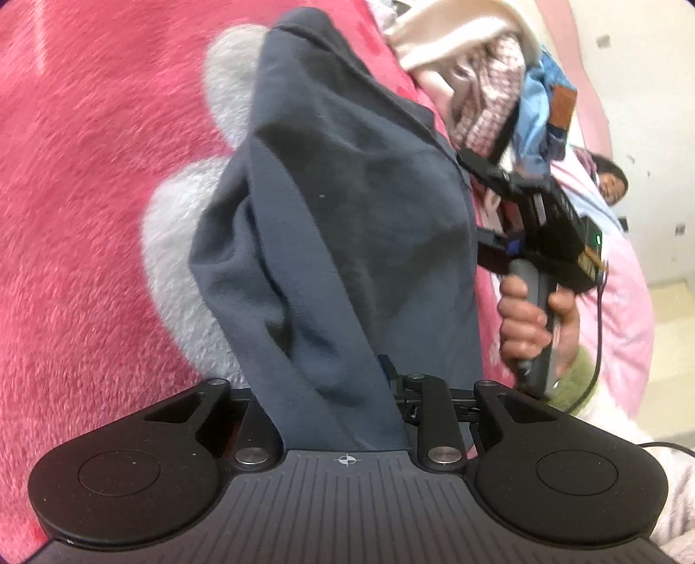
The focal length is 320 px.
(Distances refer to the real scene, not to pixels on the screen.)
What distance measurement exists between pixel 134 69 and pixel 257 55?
0.07 metres

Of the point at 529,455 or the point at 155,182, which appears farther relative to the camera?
the point at 155,182

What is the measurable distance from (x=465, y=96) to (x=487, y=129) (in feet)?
0.18

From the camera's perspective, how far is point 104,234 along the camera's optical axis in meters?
0.08

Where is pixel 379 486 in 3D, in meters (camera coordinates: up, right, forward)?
(-0.038, 0.006, 0.053)

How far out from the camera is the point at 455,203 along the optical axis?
0.20m

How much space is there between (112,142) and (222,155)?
0.05 m

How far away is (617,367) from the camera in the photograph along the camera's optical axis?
17.97 inches

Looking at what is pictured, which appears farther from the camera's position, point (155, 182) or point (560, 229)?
point (560, 229)

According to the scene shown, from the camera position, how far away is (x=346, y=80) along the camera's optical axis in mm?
126

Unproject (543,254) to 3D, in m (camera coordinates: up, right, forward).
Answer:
(0.026, 0.158, 0.229)

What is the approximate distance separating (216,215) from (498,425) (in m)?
0.10

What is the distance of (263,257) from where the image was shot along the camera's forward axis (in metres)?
0.09

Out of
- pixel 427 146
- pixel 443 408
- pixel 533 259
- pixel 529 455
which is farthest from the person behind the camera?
pixel 533 259

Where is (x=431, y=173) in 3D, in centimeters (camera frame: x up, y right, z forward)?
(6.5, 4.8, 17.7)

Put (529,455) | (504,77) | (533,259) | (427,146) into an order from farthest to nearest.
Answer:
1. (504,77)
2. (533,259)
3. (427,146)
4. (529,455)

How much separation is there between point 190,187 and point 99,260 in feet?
0.14

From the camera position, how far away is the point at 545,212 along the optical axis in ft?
0.63

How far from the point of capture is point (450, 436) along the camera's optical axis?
68 millimetres

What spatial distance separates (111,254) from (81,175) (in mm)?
27

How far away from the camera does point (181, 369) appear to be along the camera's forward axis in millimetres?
93

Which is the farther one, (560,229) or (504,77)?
(504,77)

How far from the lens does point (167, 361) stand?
0.09m
